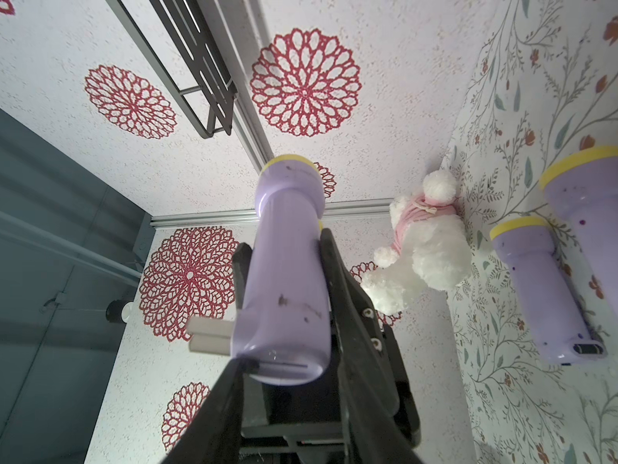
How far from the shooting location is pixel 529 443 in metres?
0.332

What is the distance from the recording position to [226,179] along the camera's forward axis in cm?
71.8

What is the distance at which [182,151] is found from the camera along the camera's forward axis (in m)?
0.622

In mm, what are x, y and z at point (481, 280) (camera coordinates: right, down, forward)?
(271, 72, 432)

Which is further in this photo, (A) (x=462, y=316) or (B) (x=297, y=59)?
(A) (x=462, y=316)

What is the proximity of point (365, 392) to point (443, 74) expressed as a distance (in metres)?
0.522

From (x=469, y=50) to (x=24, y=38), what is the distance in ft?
2.387

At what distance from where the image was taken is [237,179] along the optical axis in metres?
0.717

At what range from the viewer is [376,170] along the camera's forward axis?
0.667 m

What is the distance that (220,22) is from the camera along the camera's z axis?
385 mm

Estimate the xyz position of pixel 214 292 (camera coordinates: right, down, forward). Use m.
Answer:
(-0.297, 0.176, 0.795)

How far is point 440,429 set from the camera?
57.1 centimetres

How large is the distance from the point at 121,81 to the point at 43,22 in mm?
117

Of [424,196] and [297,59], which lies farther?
[424,196]

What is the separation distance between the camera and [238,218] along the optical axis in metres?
0.869

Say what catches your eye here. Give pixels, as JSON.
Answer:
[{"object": "plug", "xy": [210, 335]}]

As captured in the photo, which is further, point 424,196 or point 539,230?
point 424,196

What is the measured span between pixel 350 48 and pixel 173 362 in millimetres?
837
